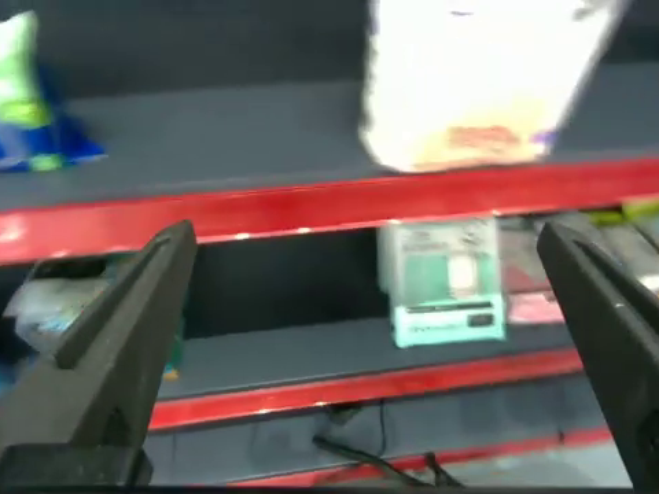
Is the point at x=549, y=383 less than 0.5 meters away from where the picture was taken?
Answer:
nope
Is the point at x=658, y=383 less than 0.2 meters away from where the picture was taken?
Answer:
yep
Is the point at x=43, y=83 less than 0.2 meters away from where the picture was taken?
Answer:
nope
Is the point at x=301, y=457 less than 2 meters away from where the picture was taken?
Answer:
yep
